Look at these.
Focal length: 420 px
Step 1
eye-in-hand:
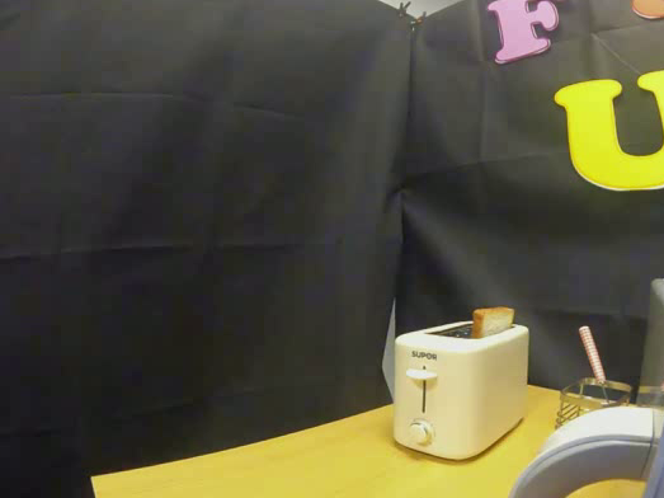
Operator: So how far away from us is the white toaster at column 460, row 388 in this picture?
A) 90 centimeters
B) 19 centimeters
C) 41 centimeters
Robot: C)
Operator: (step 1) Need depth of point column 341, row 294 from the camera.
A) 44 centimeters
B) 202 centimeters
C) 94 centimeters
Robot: C)
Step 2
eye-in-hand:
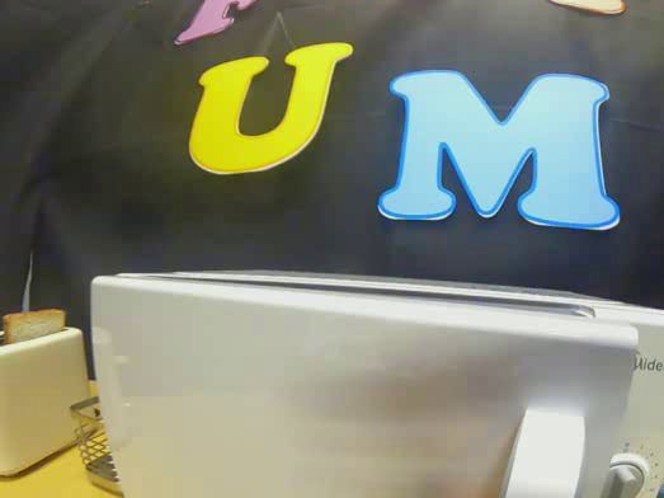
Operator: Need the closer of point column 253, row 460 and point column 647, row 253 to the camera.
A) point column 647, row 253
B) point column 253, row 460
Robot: B)
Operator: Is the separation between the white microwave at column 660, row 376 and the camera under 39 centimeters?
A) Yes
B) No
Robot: A)
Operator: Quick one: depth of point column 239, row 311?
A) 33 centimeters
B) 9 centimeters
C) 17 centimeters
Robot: C)
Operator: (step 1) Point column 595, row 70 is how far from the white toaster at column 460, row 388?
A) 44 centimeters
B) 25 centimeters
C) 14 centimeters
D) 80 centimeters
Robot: D)
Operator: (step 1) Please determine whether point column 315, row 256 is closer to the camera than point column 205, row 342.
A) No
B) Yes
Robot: A)
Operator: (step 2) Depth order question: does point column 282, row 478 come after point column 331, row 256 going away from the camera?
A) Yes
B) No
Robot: B)
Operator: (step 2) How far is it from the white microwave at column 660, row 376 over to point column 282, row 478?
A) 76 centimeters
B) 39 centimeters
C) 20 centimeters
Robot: C)
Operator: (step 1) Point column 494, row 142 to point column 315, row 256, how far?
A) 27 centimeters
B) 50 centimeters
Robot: B)
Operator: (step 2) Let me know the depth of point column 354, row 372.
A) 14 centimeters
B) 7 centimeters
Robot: A)
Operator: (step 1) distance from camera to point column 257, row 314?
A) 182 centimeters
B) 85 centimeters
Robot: B)
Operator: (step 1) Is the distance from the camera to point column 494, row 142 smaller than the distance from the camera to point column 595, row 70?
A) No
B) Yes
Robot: A)
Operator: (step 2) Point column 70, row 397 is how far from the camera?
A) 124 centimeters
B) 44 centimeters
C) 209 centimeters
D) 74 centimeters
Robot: B)
